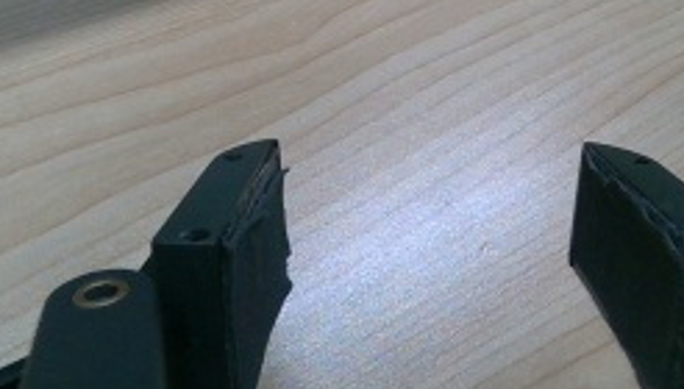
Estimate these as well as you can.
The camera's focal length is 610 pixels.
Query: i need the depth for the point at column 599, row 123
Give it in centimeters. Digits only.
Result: 17.7
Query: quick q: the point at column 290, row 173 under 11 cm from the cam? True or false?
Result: false
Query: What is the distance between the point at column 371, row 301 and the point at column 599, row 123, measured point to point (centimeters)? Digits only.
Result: 9.2
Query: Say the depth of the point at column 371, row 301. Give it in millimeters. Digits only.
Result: 142
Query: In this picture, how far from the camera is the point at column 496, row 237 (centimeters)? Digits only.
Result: 15.4
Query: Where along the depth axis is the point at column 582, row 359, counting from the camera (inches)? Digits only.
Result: 5.5
